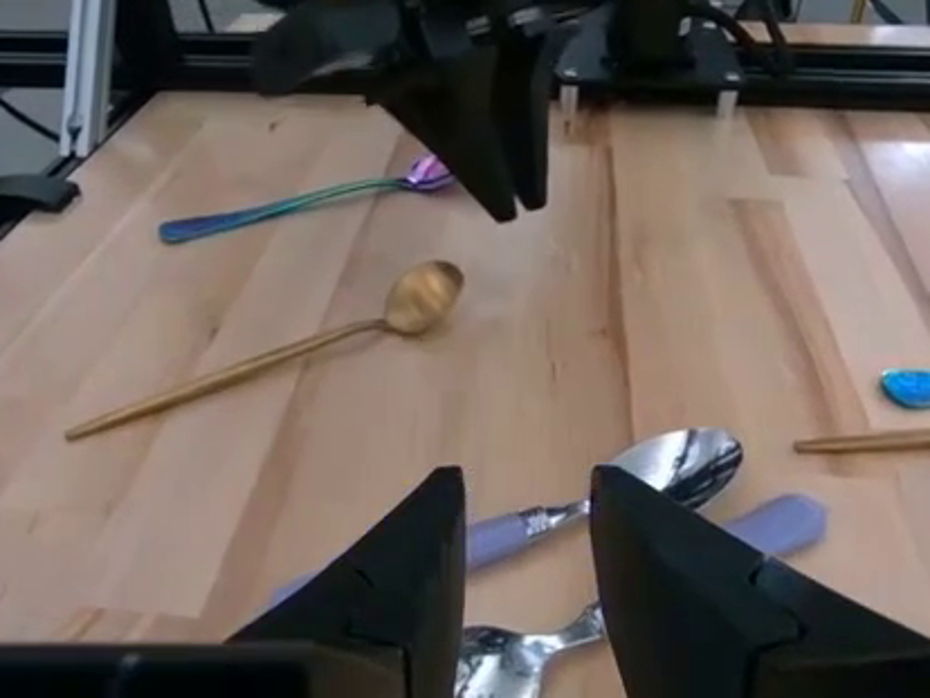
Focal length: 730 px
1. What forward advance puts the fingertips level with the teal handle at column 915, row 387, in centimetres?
Looks like 18.0 cm.
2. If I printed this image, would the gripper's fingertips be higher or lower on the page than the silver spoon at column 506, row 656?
The gripper's fingertips are higher in the image.
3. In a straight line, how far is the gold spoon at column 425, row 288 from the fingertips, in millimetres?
Close to 229 mm.
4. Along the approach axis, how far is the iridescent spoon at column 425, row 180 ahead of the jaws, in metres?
Close to 0.343 m.
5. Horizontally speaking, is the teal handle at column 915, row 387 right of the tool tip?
yep
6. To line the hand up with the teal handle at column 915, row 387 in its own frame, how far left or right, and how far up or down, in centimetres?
You'd move 17.3 cm right and 5.6 cm down.
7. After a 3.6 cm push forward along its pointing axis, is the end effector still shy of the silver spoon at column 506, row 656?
yep
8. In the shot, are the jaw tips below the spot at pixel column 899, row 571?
Nope.
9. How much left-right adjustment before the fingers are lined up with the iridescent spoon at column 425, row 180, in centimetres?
From here, 3.7 cm left.
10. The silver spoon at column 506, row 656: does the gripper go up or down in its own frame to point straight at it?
The gripper should go down.
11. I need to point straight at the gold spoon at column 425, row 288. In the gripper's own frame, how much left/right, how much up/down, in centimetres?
It's 3.1 cm left and 2.7 cm down.
